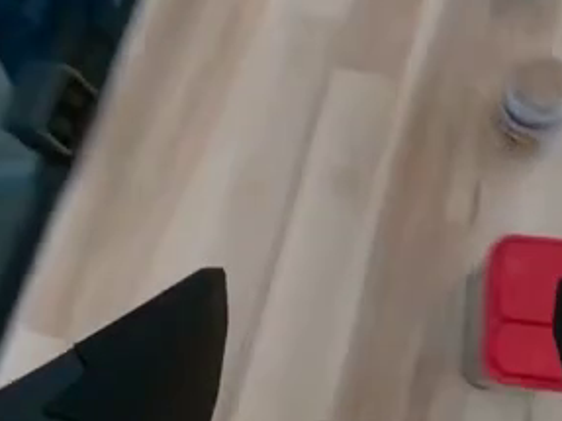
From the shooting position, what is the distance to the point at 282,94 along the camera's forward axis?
15.87 inches

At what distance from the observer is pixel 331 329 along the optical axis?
35.7cm

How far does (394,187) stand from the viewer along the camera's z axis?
0.376 meters

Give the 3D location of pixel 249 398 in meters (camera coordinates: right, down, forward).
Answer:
(-0.016, 0.103, 0.353)

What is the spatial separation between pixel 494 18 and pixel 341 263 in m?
0.189

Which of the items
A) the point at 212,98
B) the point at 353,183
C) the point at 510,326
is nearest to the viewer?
the point at 510,326

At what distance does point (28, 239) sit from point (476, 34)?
30.8 cm

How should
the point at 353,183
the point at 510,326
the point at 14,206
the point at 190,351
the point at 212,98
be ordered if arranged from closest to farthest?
the point at 190,351 → the point at 510,326 → the point at 353,183 → the point at 212,98 → the point at 14,206

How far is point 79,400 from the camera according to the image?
0.212ft

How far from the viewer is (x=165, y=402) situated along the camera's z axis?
0.258 feet

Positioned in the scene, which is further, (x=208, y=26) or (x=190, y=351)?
(x=208, y=26)

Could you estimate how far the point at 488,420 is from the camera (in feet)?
1.088

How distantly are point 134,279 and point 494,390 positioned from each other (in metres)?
0.214

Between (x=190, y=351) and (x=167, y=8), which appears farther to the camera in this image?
(x=167, y=8)

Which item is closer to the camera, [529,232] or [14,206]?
[529,232]

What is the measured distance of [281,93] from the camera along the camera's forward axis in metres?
0.404

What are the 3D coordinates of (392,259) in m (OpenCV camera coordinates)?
(0.065, 0.028, 0.364)

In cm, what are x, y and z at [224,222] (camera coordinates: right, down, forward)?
(-3.3, 0.7, 38.4)

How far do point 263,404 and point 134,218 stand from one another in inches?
5.32

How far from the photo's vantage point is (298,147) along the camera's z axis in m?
0.391

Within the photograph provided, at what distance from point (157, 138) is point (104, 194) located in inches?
1.88

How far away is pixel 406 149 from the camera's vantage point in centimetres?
38.1

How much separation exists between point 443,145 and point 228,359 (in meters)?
0.178
